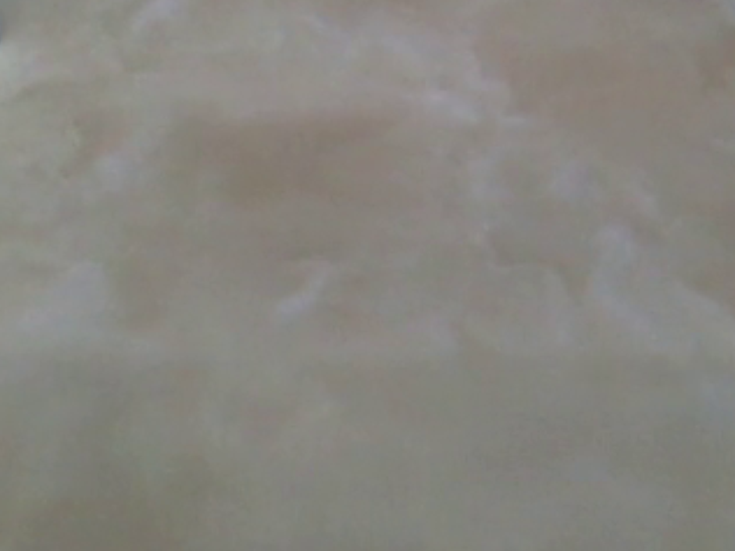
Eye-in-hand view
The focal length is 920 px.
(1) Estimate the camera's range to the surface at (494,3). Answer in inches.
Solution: 9.3 in.
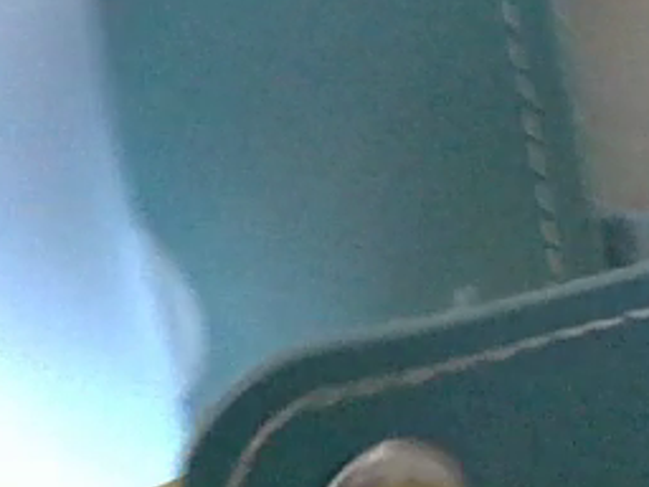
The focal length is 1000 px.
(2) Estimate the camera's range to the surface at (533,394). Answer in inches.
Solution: 2.4 in.
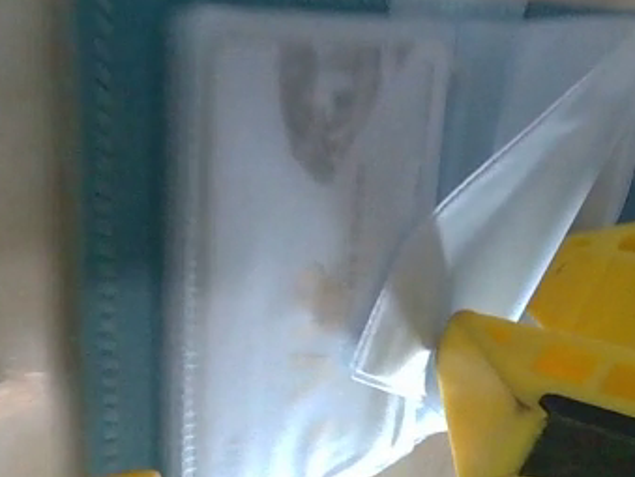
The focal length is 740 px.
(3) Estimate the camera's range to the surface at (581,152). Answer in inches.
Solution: 7.0 in.
